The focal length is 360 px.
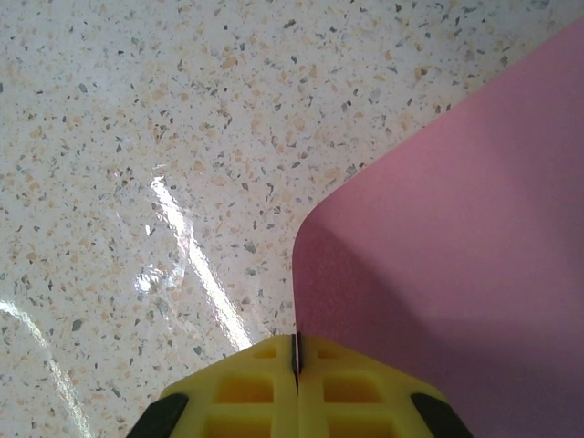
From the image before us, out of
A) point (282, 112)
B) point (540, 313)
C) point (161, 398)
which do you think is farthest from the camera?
point (282, 112)

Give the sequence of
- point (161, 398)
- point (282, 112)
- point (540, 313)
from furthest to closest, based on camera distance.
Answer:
point (282, 112), point (540, 313), point (161, 398)

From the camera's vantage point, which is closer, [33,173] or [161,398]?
[161,398]

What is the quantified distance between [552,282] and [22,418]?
186 millimetres

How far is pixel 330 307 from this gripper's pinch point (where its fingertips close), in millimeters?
19

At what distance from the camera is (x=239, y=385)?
0.072 m

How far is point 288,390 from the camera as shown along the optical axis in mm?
65

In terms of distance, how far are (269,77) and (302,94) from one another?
1.3 centimetres

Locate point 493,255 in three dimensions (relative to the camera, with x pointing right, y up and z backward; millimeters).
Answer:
(56, -9, -100)

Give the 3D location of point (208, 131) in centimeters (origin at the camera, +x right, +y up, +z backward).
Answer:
(-3.0, 3.2, -12.5)

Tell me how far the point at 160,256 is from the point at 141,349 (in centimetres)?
3.3

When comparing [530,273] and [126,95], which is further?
[126,95]

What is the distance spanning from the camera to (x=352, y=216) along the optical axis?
0.108m

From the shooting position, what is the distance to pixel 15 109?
142 millimetres

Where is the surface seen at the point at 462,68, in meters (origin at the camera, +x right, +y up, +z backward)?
(0.052, 0.048, -0.110)

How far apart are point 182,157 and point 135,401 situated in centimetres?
8.8

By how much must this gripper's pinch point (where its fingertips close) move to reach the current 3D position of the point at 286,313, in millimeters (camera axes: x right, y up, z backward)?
(-4, 5, -23)

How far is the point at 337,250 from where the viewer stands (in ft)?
0.354

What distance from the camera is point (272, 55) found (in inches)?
4.81

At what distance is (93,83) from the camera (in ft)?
0.445

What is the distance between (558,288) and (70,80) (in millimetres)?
180

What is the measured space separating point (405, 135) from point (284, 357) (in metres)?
0.076

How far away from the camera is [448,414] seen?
2.24 inches

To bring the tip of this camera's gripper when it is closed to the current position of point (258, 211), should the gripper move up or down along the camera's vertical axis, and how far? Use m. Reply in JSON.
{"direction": "up", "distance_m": 0.038}

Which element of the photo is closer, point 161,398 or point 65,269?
point 161,398

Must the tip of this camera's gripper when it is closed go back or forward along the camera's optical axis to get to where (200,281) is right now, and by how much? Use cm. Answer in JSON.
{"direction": "forward", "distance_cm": 3.0}

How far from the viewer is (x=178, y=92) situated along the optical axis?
128 mm
